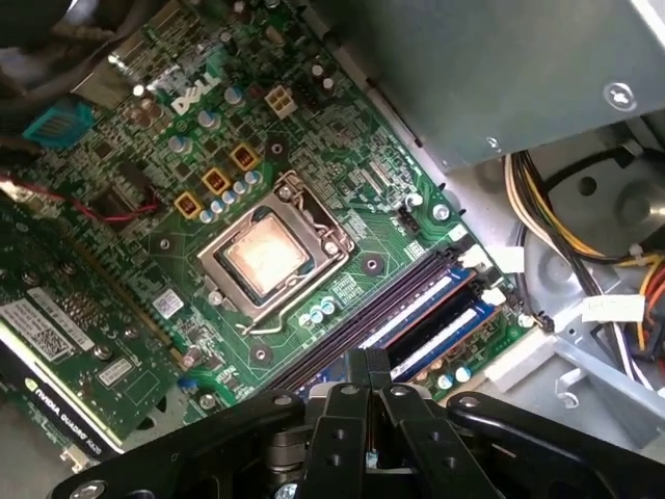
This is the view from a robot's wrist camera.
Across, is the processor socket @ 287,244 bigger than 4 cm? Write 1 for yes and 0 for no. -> 1
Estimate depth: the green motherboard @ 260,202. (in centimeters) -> 20 cm
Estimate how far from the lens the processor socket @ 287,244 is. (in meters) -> 0.20 m
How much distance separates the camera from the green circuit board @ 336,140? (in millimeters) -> 203 mm
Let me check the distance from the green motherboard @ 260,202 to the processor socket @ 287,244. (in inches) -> 1 in
